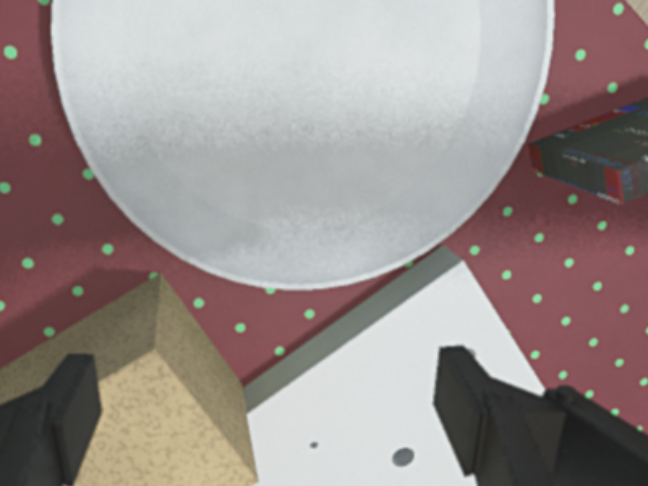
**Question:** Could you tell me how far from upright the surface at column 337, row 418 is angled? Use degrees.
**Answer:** 90

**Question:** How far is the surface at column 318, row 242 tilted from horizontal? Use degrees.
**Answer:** 32

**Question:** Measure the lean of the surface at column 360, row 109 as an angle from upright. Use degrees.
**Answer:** 90

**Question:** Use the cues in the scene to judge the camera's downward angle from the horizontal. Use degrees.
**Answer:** 65

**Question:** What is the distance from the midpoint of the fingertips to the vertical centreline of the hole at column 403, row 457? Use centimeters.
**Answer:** 15

